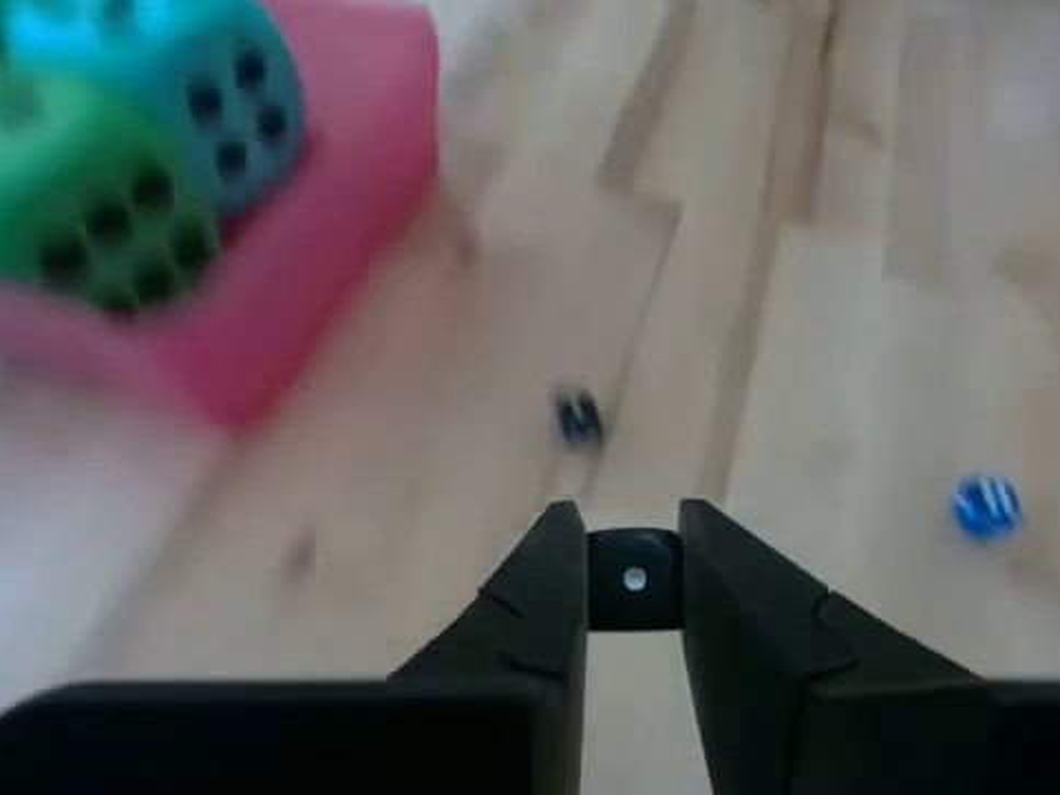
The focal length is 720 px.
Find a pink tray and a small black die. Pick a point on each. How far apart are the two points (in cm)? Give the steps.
Pink tray: at (206, 363), depth ≈ 22.0 cm
Small black die: at (575, 407), depth ≈ 24.6 cm
Difference in the image plane ≈ 11.5 cm
Depth difference = 24.6 - 22.0 = 2.6 cm
Distance = √(difference in the image plane² + depth difference²) = √(11.5² + 2.6²) = 11.8 cm
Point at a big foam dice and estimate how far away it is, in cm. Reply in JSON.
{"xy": [25, 186], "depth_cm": 21.6}
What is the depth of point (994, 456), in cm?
24.6
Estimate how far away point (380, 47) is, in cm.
31.0
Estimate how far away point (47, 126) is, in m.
0.23
